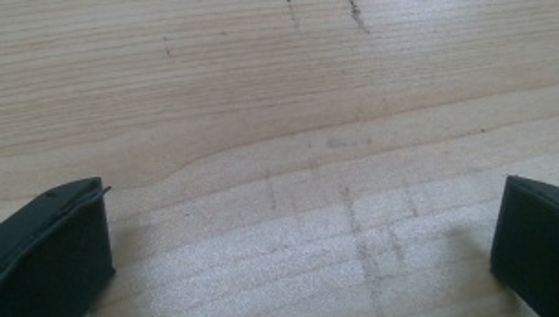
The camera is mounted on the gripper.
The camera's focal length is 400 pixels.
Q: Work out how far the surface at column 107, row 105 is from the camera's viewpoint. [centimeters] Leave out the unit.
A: 11.8
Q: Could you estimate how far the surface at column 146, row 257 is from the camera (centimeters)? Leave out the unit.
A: 9.7
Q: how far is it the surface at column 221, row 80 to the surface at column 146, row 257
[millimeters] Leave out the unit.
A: 58
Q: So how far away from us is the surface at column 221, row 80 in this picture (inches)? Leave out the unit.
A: 4.9
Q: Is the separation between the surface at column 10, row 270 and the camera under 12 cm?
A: Yes.
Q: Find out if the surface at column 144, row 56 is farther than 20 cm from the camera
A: No.
